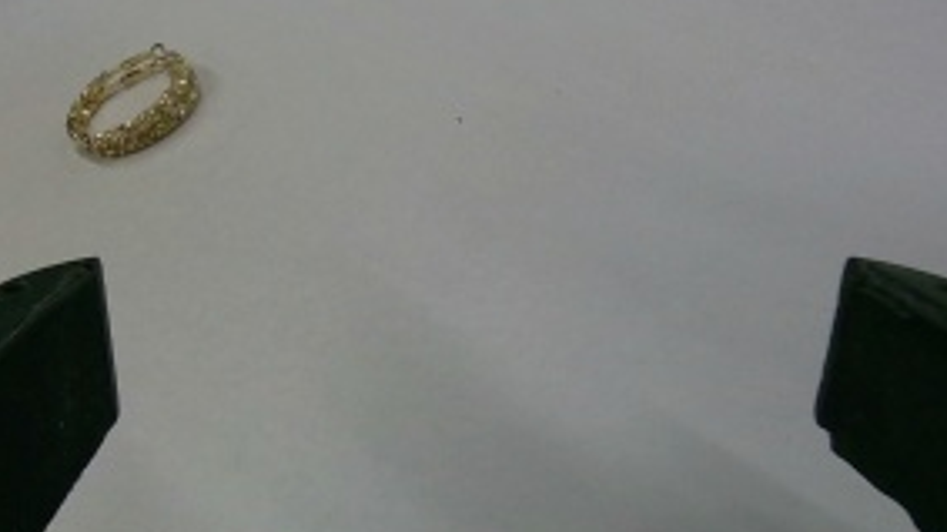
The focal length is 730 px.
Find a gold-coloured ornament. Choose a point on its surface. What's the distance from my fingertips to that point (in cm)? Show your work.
Where the fingertips would meet: at (454, 272), depth ≈ 11.2 cm
Gold-coloured ornament: at (115, 142), depth ≈ 22.4 cm
Ahead = object depth − fingertip depth = 22.4 − 11.2 = 11.2 cm
Right of the fingertips ≈ -9.6 cm
Down from the fingertips ≈ -3.4 cm
Distance = √(ahead² + right² + down²) = √(11.2² + (-9.6)² + (-3.4)²) = 15.1 cm
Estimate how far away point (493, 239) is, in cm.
16.8
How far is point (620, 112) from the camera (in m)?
0.186
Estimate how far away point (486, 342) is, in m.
0.150
